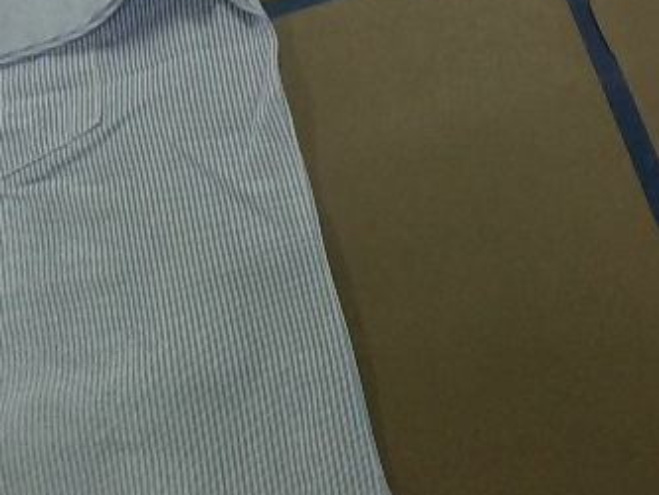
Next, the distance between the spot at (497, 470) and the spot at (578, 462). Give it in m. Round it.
0.03
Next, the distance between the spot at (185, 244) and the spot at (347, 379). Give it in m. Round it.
0.09
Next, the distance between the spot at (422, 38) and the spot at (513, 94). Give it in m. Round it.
0.05
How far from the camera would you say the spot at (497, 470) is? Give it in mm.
340
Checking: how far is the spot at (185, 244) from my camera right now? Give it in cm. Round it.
38
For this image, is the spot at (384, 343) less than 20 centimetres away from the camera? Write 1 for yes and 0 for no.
0
